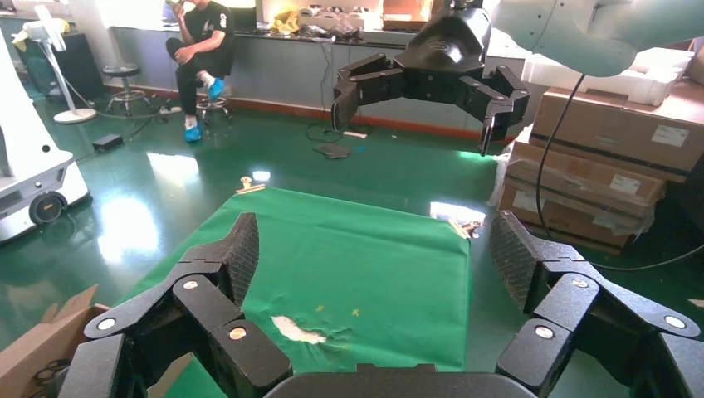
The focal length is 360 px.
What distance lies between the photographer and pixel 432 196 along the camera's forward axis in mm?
2234

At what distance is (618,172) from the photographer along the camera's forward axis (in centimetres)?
159.2

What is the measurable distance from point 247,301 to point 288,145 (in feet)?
7.42

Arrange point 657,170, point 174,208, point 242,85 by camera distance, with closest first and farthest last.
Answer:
1. point 657,170
2. point 174,208
3. point 242,85

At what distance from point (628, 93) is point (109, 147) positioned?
3.24 meters

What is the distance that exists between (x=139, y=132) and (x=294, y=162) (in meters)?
1.40

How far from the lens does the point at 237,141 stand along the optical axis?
9.350 feet

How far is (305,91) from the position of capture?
127.10 inches

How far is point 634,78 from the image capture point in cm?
156.4

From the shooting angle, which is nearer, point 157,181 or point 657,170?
point 657,170

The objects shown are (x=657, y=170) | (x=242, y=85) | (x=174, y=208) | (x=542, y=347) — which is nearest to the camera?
(x=542, y=347)

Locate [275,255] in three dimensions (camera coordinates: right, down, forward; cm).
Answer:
(-15.7, 10.6, 73.0)

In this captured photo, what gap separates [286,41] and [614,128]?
250.1cm

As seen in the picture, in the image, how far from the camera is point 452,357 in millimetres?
557

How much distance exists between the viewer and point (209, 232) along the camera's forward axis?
0.78 meters

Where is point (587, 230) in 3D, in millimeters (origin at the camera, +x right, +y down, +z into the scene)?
(1160, 136, 1774)

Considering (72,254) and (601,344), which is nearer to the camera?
(601,344)

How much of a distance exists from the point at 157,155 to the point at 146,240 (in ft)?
3.29

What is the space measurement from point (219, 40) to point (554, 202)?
251.2 centimetres

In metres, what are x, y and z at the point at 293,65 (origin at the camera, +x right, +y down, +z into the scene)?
(-0.517, -1.206, 3.136)

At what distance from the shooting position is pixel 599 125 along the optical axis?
1.57 metres

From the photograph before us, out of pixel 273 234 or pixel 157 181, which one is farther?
pixel 157 181

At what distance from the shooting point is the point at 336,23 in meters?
2.94
